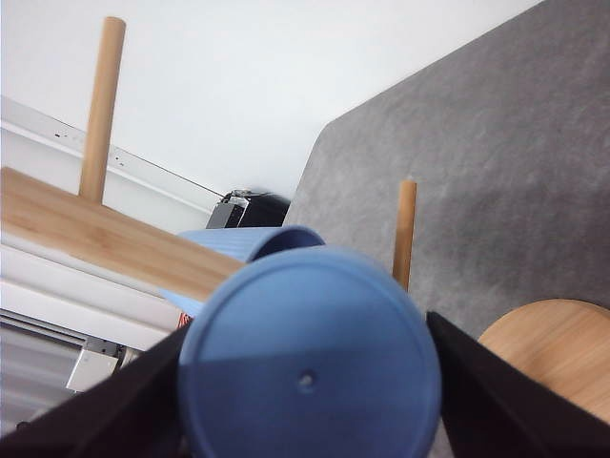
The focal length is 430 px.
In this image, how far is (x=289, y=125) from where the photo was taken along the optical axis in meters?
1.07

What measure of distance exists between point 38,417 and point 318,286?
5.6cm

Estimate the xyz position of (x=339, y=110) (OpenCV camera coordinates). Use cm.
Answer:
(5.4, -24.3, 89.2)

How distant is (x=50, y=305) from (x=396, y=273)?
2.55 meters

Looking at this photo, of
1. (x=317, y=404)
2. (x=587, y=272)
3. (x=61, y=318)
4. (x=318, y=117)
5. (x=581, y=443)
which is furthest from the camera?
(x=61, y=318)

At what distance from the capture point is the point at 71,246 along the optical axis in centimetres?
17.9

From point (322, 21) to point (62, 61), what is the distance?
3.264ft

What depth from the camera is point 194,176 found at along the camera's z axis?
2.15 meters

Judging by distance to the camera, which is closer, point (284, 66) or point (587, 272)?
point (587, 272)

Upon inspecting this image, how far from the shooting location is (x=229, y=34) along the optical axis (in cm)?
78.0

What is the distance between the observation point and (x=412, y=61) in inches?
26.08

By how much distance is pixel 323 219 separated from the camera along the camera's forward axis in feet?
2.52

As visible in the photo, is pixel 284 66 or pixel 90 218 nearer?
pixel 90 218

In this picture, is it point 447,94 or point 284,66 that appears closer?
point 447,94

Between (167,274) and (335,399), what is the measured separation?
4.87 inches

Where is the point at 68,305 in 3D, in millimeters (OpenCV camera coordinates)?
(-1314, 417, 2324)

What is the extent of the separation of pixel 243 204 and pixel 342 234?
1191 mm

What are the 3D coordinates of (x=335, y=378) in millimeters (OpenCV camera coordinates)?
(5, 31, 90)

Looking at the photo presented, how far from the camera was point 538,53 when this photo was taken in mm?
449

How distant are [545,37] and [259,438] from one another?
0.50 metres

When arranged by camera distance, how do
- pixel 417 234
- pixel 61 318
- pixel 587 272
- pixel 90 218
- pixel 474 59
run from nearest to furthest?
pixel 90 218 < pixel 587 272 < pixel 417 234 < pixel 474 59 < pixel 61 318

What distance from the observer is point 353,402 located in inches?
3.52

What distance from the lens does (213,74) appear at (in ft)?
3.15
